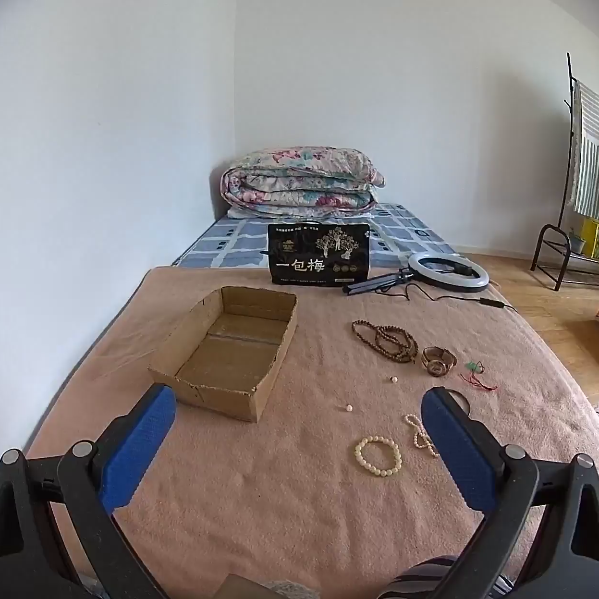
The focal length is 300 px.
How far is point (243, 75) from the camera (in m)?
1.355
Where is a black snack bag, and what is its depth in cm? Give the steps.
Pixel: (307, 254)
Endpoints: (268, 252), (369, 256)
Size in the image = √((369 - 268)² + (256 - 252)²) = 101 px
Real size ≈ 23.5 cm
Distance = focal length × real size / size in the image = 300 × 23.5 / 101 = 69.8 cm
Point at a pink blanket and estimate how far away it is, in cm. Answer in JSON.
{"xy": [275, 499], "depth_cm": 28.4}
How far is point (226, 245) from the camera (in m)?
0.989
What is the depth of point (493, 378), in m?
0.433
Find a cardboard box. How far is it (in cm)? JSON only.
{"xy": [218, 360], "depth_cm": 47.5}
